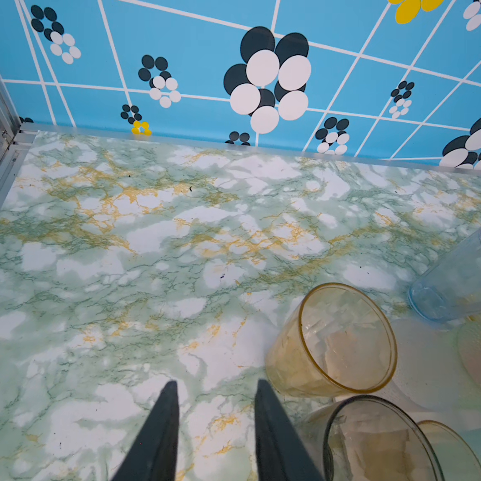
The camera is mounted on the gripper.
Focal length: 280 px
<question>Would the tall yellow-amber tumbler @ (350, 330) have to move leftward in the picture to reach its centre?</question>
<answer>yes</answer>
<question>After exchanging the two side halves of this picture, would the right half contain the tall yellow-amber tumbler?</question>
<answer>no</answer>
